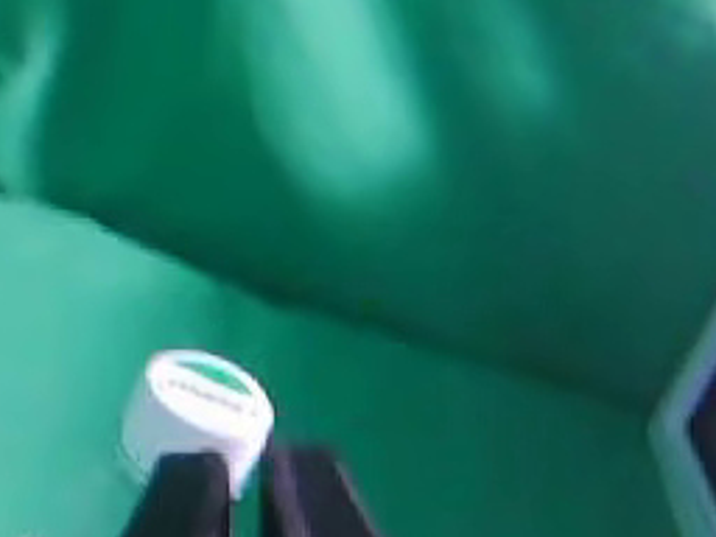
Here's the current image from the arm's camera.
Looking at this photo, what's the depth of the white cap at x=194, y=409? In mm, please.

300

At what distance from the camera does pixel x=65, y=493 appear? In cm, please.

57.2

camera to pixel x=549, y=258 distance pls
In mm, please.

798

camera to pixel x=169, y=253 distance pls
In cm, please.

80.6

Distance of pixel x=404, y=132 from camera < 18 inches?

No.

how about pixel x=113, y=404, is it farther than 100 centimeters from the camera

No.

